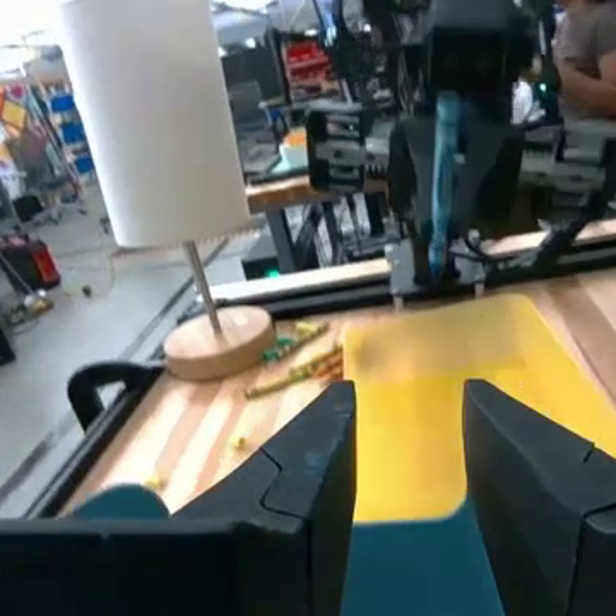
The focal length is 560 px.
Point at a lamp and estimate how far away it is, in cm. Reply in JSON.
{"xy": [141, 45], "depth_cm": 50.9}
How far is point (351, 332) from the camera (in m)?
0.58
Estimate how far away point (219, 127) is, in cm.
58.3
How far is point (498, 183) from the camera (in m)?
0.31
